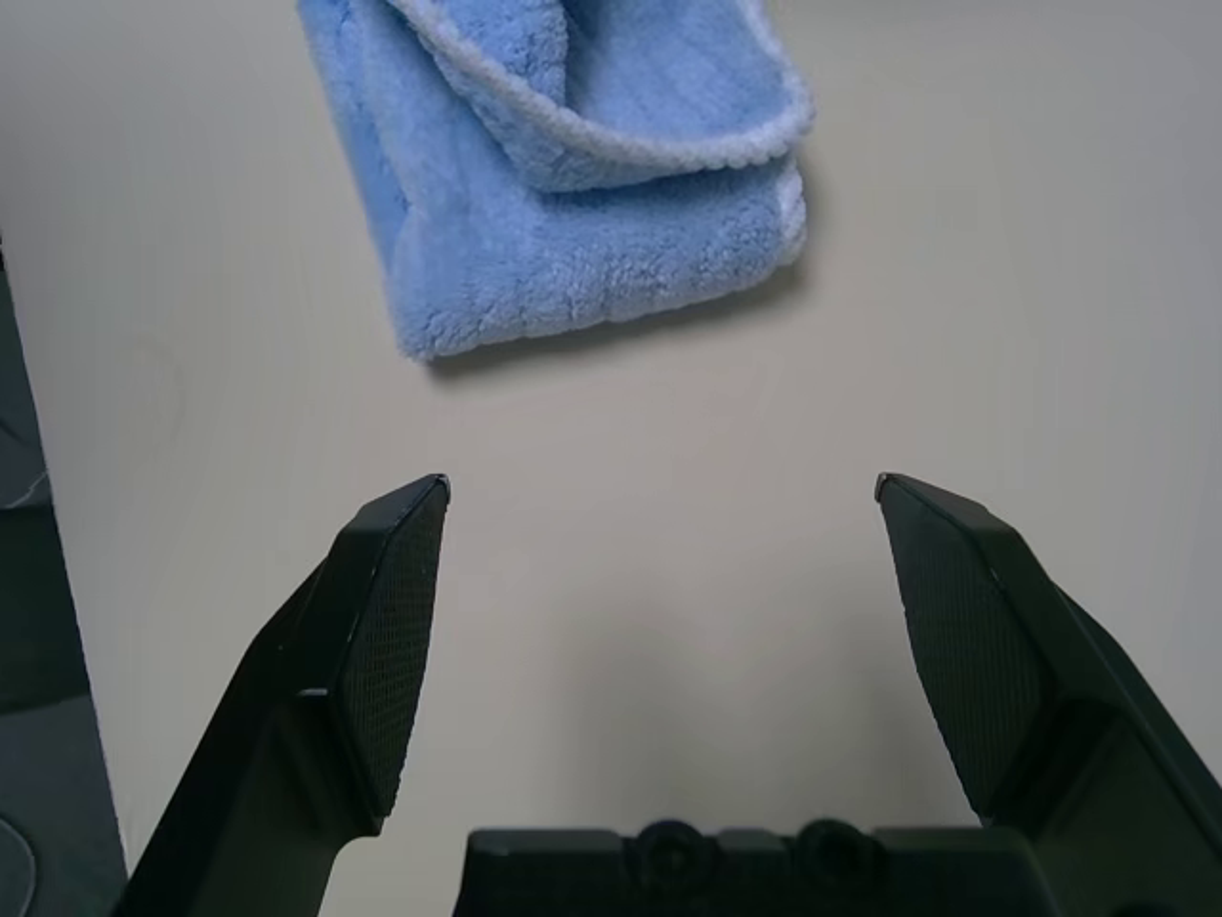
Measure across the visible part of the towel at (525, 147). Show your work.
True size ≈ 13.6 cm
Endpoints: (358, 181), (805, 91)
Apparent size = √((805 − 358)² + (181 − 91)²) = 456 px
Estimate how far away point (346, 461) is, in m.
0.226
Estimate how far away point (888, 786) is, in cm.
21.1
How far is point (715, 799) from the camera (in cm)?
21.1
